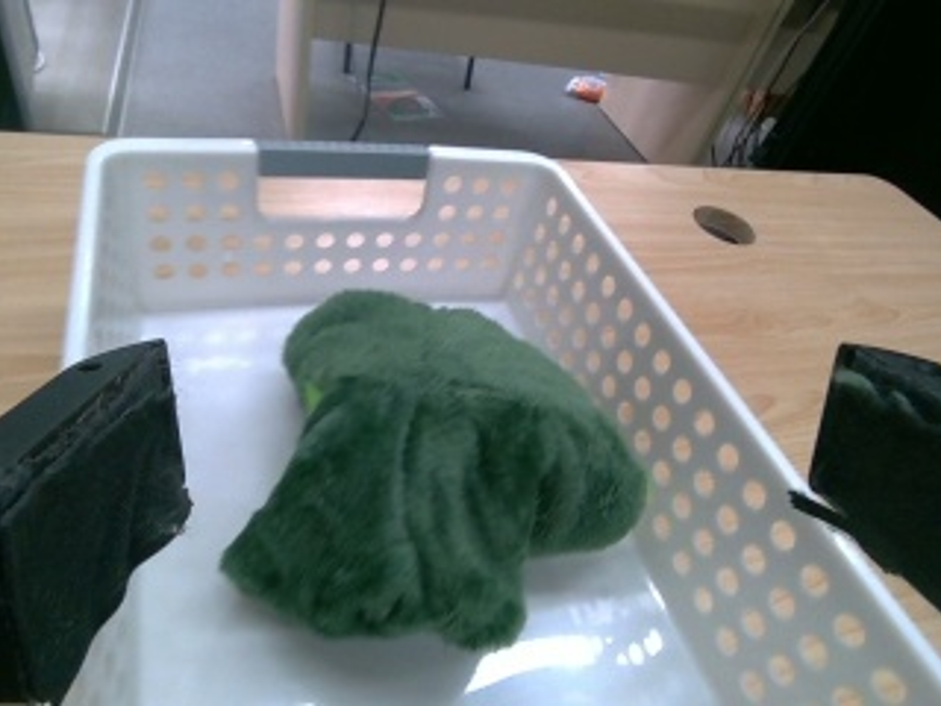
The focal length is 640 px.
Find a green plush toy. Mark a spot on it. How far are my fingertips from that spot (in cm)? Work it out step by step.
Where the fingertips would meet: at (487, 389), depth ~ 11.2 cm
Green plush toy: at (445, 454), depth ~ 20.0 cm
Ahead = object depth - fingertip depth = 20.0 - 11.2 = 8.8 cm
Right of the fingertips ~ -0.5 cm
Down from the fingertips ~ 2.5 cm
Straight-line distance = sqrt(ahead**2 + right**2 + down**2) = sqrt(8.8**2 + (-0.5)**2 + 2.5**2) = 9.2 cm
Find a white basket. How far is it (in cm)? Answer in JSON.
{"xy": [748, 486], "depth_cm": 21.0}
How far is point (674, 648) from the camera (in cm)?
23.6
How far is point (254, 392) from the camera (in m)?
0.281
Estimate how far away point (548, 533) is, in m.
0.218
